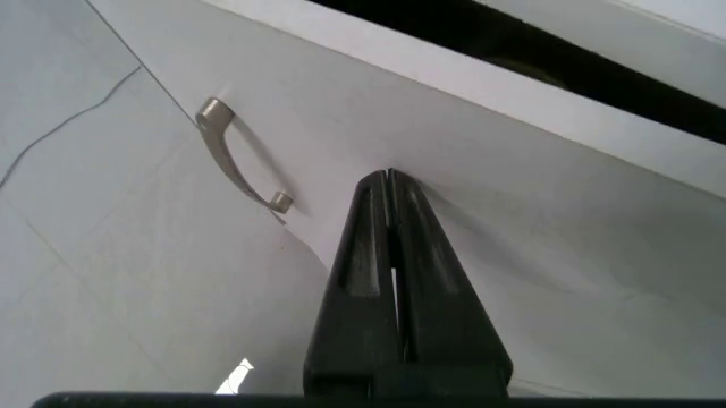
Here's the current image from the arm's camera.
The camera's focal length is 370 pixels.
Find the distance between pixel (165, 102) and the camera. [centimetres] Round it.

108

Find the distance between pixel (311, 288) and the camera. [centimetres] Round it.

83

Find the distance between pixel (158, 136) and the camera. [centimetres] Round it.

104

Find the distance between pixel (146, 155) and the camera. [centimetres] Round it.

102

